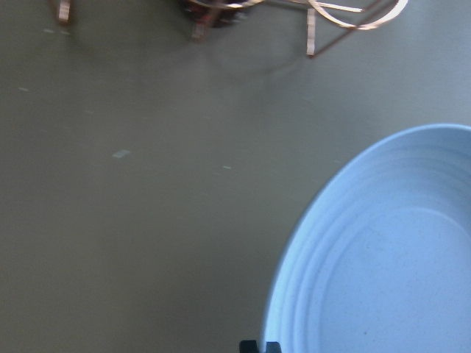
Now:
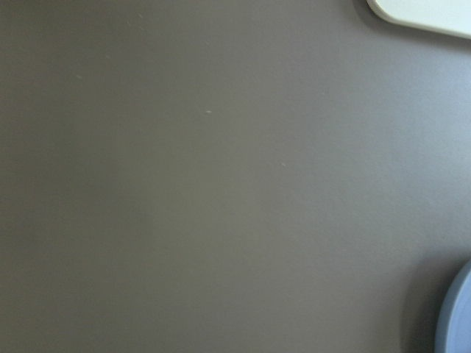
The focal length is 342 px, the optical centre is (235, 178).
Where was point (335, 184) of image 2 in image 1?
out of view
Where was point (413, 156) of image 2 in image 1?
out of view
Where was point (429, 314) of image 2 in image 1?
out of view
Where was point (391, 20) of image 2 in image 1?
out of view
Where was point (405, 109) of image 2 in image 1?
out of view
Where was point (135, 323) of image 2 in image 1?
out of view
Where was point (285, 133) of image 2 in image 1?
out of view
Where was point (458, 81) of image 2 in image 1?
out of view
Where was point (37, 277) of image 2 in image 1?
out of view
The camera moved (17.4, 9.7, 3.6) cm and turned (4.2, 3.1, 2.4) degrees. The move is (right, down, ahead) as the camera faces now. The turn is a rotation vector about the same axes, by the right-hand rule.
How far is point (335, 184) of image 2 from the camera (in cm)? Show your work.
Same point in image 1: out of view, so can't triangulate
Depth ≈ 29.8 cm
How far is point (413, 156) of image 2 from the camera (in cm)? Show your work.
Same point in image 1: out of view, so can't triangulate
Depth ≈ 32.8 cm
